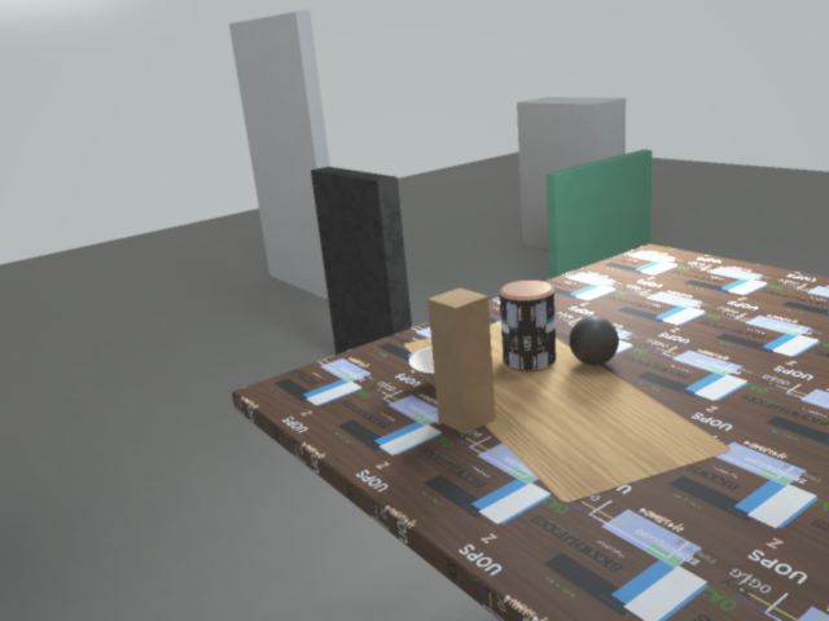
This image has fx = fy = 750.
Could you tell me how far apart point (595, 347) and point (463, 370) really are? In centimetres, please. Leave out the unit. 22.9
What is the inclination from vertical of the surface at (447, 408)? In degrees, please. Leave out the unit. 0
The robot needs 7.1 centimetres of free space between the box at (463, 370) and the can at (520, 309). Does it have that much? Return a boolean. True
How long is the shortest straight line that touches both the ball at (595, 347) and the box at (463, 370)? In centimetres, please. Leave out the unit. 17.1
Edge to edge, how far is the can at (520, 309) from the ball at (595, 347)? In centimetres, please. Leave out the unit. 1.8
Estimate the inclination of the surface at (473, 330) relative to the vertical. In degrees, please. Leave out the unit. 0
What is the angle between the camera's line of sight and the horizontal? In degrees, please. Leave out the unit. 20
